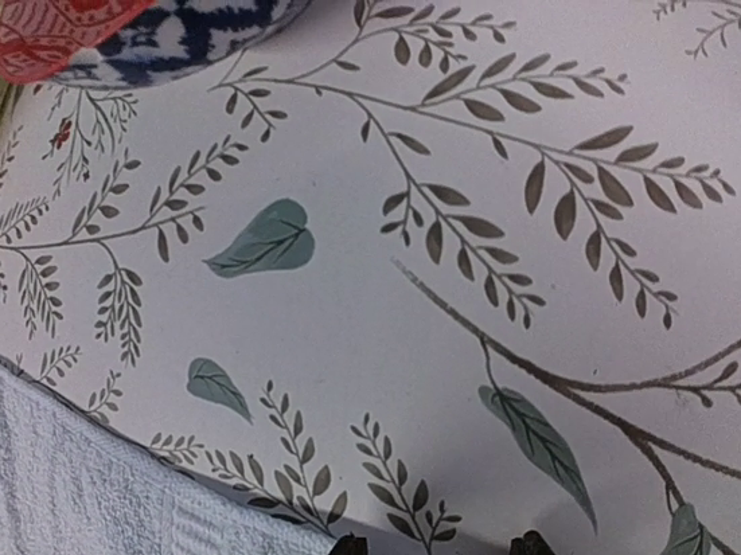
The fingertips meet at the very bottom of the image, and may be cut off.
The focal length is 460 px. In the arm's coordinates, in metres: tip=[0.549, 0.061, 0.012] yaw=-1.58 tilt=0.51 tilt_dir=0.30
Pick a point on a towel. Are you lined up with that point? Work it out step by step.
Towel: at (124, 551)
Going straight down, the gripper lands at: (441, 545)
Gap right in the image ≈ -0.108 m
Gap up in the image ≈ -0.022 m
Image right, in the arm's axes = (cos(yaw), sin(yaw)) = (cos(-1.58), sin(-1.58)) = (-0.009, -1.000)
Image up, in the arm's axes = (-sin(yaw), cos(yaw)) = (1.000, -0.009)
Move = gap right × image right + gap up × image up = -0.108 × (-0.009, -1.000) + (-0.022) × (1.000, -0.009) = (-0.021, 0.108) m
Target = tip + move = (0.549, 0.061) + (-0.021, 0.108) = (0.528, 0.169) m
Distance to move = √((-0.021)² + 0.108²) = 0.110 m
Lined up (within 0.02 m)? 0.110 ≥ 0.02, so no
